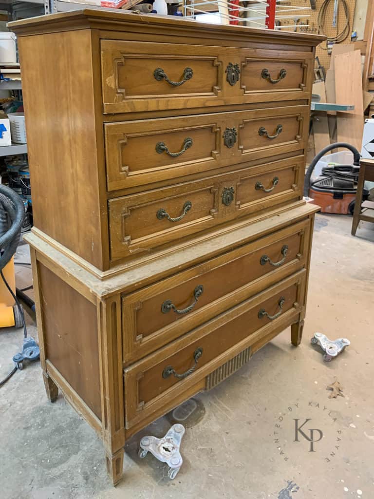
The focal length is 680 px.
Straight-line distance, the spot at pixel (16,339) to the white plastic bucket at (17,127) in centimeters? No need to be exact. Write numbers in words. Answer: one hundred forty-seven centimetres
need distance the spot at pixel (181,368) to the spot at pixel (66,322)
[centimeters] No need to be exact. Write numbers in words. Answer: fifty-seven centimetres
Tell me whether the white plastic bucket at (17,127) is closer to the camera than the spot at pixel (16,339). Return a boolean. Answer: false
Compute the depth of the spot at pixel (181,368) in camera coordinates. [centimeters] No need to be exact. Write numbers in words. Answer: three hundred twelve centimetres
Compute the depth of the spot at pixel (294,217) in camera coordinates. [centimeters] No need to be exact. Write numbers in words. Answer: three hundred thirty-four centimetres
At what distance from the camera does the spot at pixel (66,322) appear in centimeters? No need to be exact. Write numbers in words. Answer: three hundred six centimetres
